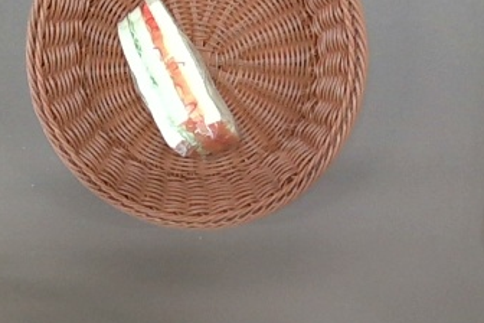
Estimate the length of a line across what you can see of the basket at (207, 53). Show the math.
Real size ≈ 29.1 cm
Opposite edges: (29, 31), (365, 73)
Size in pixels = sqrt((365 - 29)^2 + (73 - 31)^2) = 339 px
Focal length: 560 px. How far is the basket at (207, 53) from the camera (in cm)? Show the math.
Depth = focal length * real size / size in pixels = 560 * 29.1 / 339 = 48.1 cm
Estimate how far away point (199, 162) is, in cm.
54.9
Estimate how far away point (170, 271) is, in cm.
59.5
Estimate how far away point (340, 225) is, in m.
0.577
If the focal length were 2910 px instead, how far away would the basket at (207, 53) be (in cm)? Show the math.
Depth = focal length * real size / size in pixels = 2910 * 29.1 / 339 = 249.8 cm
